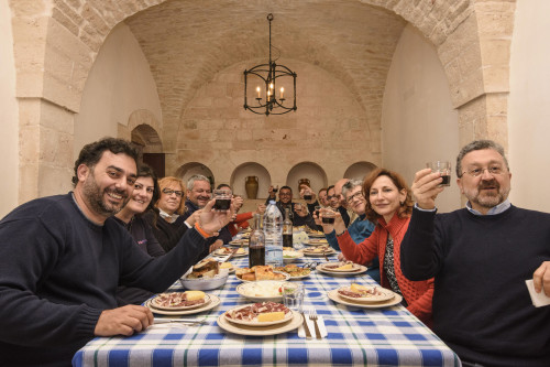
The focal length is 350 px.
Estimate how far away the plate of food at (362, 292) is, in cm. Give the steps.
Opposite edges: (336, 290), (394, 297)
Actual span across the view ≈ 22.9 cm
Span in pixels = √((394 − 336)² + (297 − 290)²) = 58 px
Depth = focal length × actual span ÷ span in pixels = 350 × 22.9 ÷ 58 = 138.2 cm
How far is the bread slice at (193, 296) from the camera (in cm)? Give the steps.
Opposite edges: (185, 296), (205, 295)
Actual span across the view ≈ 7.7 cm
Span in pixels = √((205 − 185)² + (296 − 295)²) = 20 px
Depth = focal length × actual span ÷ span in pixels = 350 × 7.7 ÷ 20 = 134.8 cm
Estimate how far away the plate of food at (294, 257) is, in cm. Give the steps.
Opposite edges: (282, 256), (303, 256)
Actual span across the view ≈ 13.7 cm
Span in pixels = 303 − 282 = 21 px
Depth = focal length × actual span ÷ span in pixels = 350 × 13.7 ÷ 21 = 228.3 cm
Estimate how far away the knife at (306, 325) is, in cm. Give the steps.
Opposite edges: (302, 312), (309, 339)
Actual span across the view ≈ 8.4 cm
Span in pixels = √((309 − 302)² + (339 − 312)²) = 28 px
Depth = focal length × actual span ÷ span in pixels = 350 × 8.4 ÷ 28 = 105.0 cm
